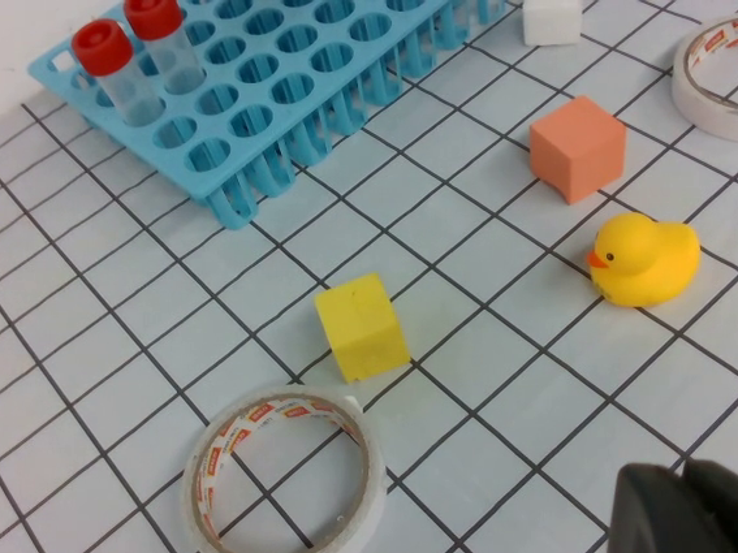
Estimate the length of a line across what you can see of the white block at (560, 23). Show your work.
True size: about 3.6 cm
Endpoints: (523, 23), (581, 23)
Size in pixels = 581 - 523 = 58 px
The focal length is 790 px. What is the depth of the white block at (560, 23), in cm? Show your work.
Depth = focal length * true size / size in pixels = 790 * 3.6 / 58 = 49.0 cm
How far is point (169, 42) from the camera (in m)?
0.453
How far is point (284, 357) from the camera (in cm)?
41.2
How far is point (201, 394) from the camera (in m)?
0.408
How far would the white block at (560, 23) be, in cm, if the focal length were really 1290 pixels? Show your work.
Depth = focal length * true size / size in pixels = 1290 * 3.6 / 58 = 80.1 cm
